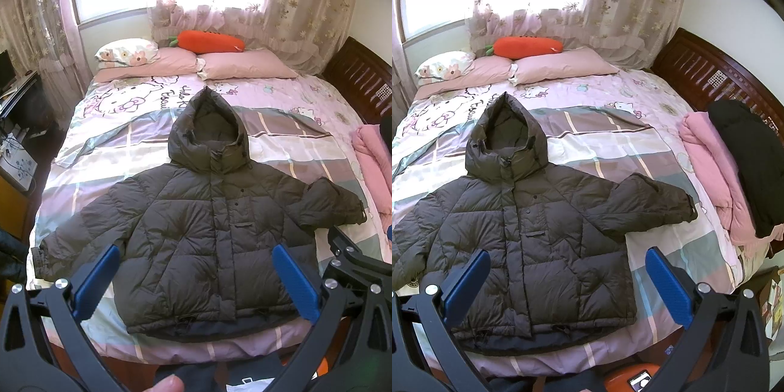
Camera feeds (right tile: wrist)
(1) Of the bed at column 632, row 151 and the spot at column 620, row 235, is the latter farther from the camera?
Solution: no
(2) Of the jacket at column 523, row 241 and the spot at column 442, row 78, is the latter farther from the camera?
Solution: yes
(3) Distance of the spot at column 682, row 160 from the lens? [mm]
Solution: about 752 millimeters
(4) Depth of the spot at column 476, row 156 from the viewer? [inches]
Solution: about 20.0 inches
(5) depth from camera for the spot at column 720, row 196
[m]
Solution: about 0.625 meters
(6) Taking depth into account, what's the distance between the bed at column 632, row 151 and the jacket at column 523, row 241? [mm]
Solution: about 529 millimeters
